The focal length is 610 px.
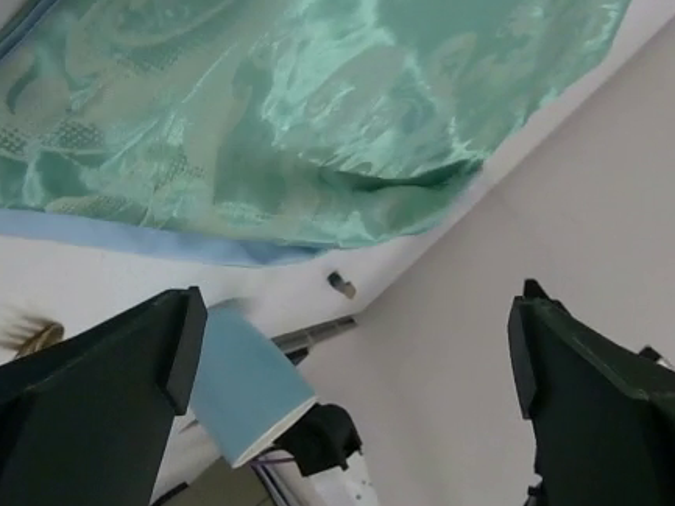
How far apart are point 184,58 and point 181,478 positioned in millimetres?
909

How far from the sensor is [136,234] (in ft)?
0.989

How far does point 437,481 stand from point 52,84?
977 mm

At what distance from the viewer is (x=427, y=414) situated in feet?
3.380

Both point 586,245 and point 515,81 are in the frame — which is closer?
point 515,81

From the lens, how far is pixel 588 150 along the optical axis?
93.8cm

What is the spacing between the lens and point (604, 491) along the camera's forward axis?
9.5cm

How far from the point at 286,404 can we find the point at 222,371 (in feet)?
0.172

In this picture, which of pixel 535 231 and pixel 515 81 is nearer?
pixel 515 81

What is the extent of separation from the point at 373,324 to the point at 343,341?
0.063m

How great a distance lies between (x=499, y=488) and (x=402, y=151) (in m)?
0.725

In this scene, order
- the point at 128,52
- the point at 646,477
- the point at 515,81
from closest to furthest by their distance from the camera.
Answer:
the point at 646,477
the point at 128,52
the point at 515,81

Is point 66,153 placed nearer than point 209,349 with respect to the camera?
Yes

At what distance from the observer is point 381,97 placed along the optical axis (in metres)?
0.365

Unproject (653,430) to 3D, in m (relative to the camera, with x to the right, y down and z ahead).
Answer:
(0.041, 0.023, 0.077)

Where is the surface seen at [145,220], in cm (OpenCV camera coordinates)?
(-8.6, -1.5, 28.2)

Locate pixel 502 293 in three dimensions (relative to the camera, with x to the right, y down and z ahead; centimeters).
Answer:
(27.0, 6.6, 98.6)

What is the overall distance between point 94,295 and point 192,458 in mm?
663

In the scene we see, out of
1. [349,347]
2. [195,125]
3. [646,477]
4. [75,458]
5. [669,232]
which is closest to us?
[646,477]

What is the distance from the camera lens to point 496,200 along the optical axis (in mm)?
987

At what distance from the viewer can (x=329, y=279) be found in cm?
65.8

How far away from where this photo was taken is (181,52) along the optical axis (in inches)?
8.43

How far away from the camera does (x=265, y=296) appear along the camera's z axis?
0.552m
